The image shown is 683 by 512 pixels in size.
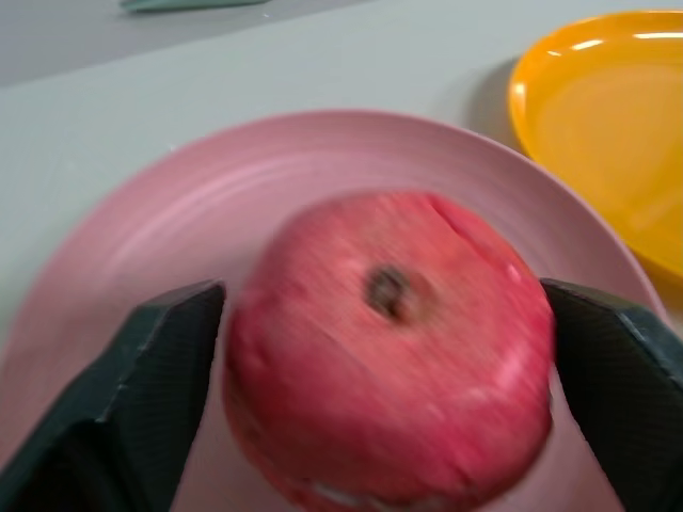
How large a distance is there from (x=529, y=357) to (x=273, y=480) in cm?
5.2

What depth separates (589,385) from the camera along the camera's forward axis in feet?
0.25

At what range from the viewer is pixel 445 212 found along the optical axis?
89 mm

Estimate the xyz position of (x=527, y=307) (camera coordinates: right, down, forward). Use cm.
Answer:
(3.5, 1.0, 8.0)

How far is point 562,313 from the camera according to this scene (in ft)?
0.27

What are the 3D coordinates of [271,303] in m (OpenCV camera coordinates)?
(-0.013, 0.008, 0.076)

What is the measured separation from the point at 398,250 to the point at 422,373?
2.5cm

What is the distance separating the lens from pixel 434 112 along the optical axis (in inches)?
8.82

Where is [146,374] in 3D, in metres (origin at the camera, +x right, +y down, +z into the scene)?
(-0.030, 0.018, 0.064)

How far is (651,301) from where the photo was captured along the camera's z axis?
13.2 cm

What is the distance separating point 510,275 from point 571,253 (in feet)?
0.29

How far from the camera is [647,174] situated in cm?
18.9

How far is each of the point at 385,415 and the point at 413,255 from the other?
0.102 feet

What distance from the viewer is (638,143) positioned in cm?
20.3

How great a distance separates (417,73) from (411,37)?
0.04 m

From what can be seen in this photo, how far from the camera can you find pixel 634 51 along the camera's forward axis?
0.24 meters

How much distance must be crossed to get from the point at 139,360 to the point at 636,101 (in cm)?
26.4

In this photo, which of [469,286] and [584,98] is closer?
[469,286]

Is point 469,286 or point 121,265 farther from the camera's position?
point 121,265

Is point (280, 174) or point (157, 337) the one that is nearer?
point (157, 337)

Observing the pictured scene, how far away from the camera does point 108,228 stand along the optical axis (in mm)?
162

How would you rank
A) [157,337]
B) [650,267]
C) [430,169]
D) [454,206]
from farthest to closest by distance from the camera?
[430,169] → [650,267] → [454,206] → [157,337]

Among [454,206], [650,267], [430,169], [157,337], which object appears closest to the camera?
[157,337]
